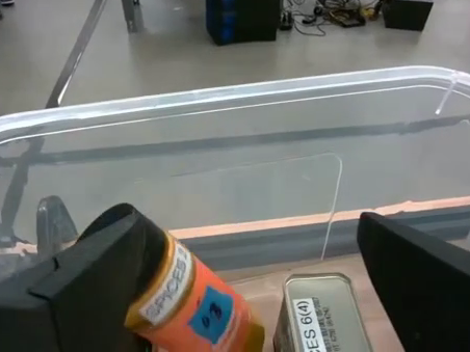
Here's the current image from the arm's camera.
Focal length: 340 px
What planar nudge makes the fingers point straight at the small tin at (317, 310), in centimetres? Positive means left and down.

[-3.2, 5.4]

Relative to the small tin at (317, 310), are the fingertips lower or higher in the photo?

higher

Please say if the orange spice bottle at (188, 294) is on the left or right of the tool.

left

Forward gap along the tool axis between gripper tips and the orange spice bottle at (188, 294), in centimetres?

2.9

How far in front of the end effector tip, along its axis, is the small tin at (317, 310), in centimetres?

2.1

